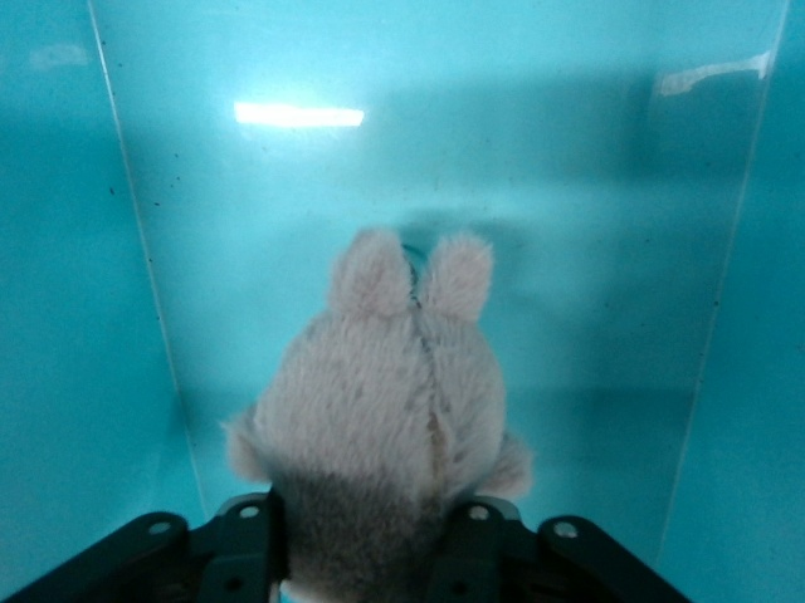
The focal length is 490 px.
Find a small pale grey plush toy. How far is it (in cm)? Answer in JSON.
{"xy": [375, 426], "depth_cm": 11.8}
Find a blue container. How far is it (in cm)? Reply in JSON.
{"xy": [616, 141], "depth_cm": 16.1}
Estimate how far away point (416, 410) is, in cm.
11.9
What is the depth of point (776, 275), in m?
0.154
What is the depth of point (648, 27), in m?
0.149
